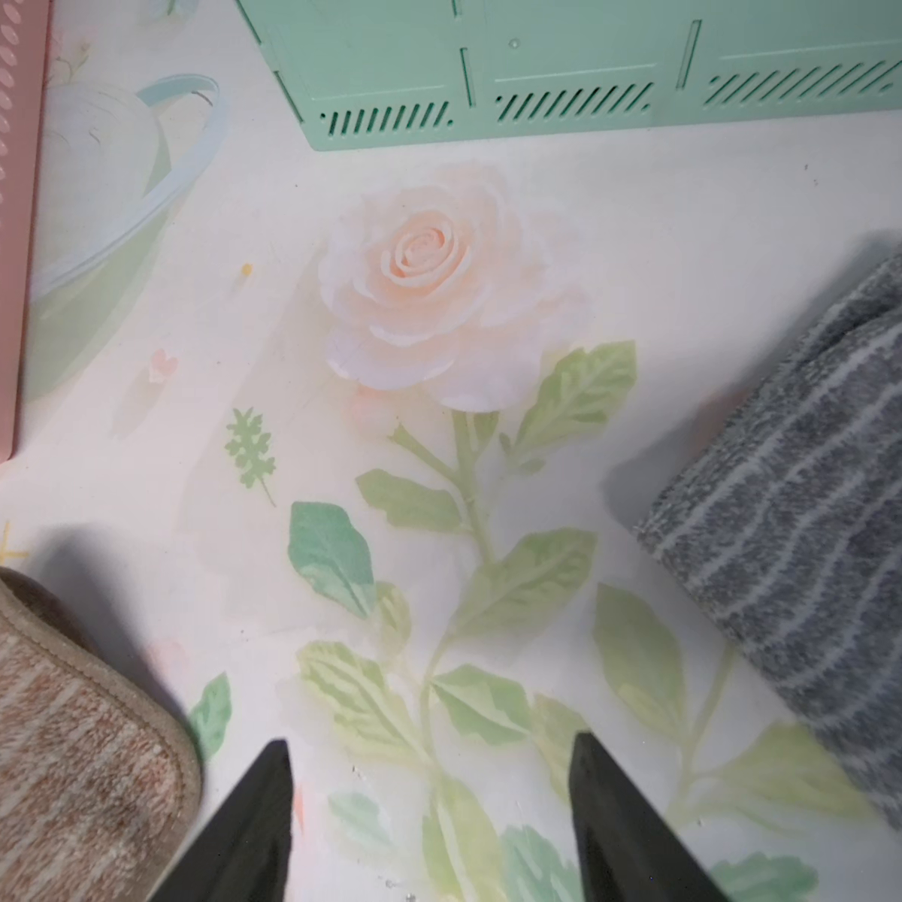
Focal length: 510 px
To group a napkin with the yellow cross, which side of the photo, left or right, should it be placed on?
A: right
B: left
Answer: B: left
Hit the yellow cross from its right side, as seen in the image: would it move toward the picture's middle?
A: yes
B: no
Answer: B: no
